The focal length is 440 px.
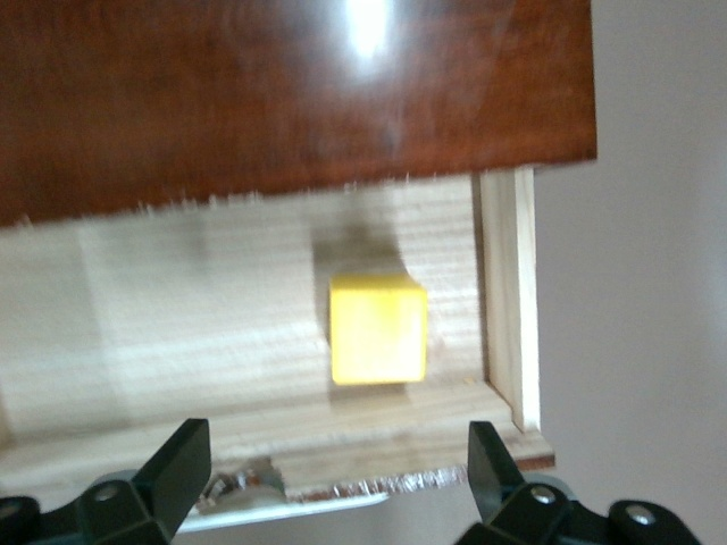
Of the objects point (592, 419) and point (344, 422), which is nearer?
point (344, 422)

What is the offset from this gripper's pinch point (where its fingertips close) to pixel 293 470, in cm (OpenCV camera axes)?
(-2.8, 3.9, 6.6)

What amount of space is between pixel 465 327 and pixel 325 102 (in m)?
0.17

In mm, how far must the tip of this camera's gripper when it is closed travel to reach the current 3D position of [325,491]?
68

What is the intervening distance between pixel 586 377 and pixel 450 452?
256 millimetres

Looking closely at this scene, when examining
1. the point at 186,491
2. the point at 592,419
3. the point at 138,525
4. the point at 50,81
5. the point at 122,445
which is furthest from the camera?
the point at 592,419

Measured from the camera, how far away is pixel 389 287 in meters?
0.23

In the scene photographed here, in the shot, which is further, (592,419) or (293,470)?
(592,419)

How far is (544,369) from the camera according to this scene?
16.51 inches

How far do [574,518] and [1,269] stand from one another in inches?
11.93

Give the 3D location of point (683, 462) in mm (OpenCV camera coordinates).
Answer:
(323, 189, 445)

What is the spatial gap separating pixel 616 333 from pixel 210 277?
37.3cm

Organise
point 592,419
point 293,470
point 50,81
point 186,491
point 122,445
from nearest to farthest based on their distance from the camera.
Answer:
point 186,491 < point 50,81 < point 293,470 < point 122,445 < point 592,419

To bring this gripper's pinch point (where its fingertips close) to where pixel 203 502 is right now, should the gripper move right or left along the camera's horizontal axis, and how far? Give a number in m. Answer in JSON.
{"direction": "left", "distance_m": 0.072}

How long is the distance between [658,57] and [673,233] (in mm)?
160

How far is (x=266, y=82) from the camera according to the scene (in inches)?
6.61

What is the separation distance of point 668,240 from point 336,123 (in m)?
0.38

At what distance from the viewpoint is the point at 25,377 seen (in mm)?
259

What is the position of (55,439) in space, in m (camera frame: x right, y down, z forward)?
(-0.189, 0.098, 0.264)

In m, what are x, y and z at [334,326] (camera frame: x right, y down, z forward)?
(-0.017, 0.025, 0.224)

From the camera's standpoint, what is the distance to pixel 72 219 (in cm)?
16.8

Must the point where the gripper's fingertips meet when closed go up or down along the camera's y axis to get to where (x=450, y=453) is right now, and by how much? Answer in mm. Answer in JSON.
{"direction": "down", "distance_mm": 31}

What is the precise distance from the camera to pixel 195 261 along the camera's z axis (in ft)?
0.85

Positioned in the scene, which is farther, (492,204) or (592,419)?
(592,419)

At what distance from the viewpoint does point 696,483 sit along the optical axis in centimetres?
45.0

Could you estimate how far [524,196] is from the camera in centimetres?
22.2

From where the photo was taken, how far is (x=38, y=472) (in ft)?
0.78
